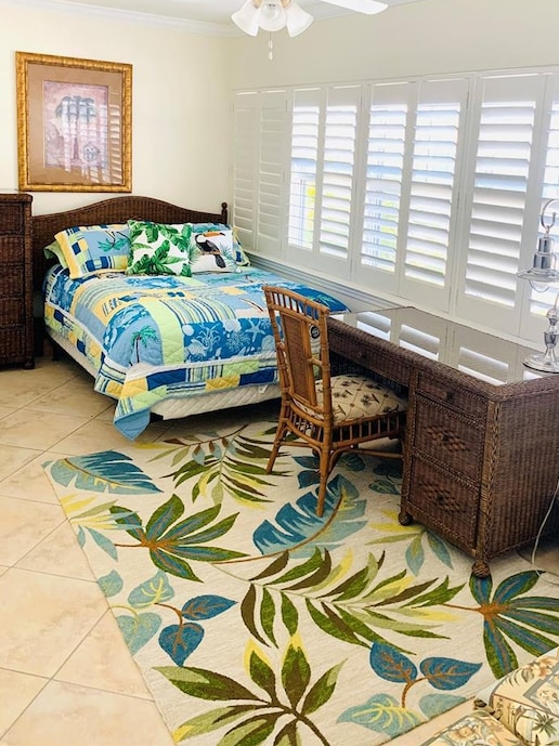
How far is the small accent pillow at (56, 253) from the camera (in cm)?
489.1
